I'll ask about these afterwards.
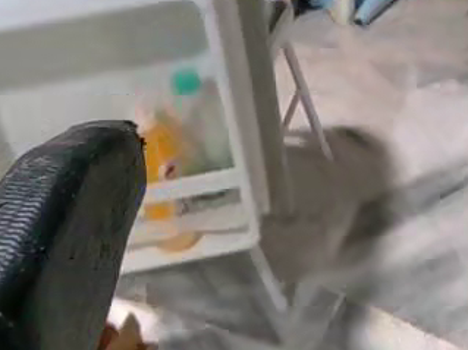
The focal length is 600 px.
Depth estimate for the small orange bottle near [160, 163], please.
Roughly 0.711 m
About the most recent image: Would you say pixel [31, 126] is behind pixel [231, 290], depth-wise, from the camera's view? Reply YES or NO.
NO
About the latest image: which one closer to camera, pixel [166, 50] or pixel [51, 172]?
Pixel [51, 172]
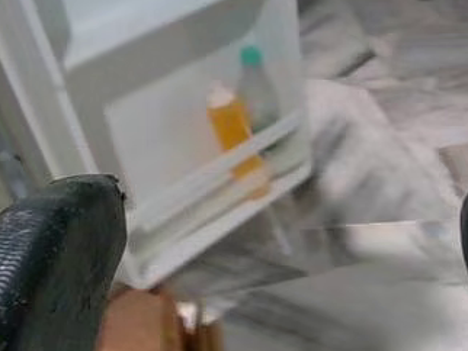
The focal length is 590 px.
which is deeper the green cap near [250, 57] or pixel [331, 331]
Pixel [331, 331]
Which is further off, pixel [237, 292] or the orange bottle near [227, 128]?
Pixel [237, 292]
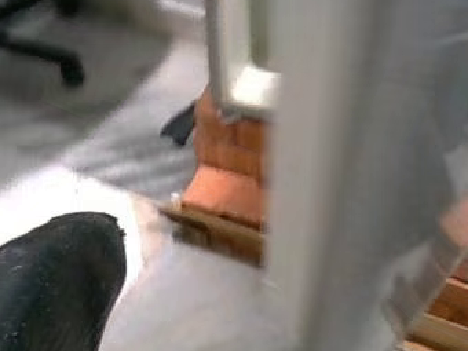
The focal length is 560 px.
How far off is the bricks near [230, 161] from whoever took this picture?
Roughly 0.989 m
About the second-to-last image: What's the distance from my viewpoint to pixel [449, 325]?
Roughly 1.016 m
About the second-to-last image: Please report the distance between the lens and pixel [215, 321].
Roughly 1.098 m
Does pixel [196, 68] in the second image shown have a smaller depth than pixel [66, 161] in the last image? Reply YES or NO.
YES
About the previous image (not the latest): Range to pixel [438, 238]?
Roughly 1.189 m
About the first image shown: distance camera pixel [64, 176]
Roughly 0.075 m
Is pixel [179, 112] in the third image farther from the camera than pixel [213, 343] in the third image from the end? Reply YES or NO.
YES
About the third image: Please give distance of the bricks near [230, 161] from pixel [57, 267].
Roughly 0.914 m
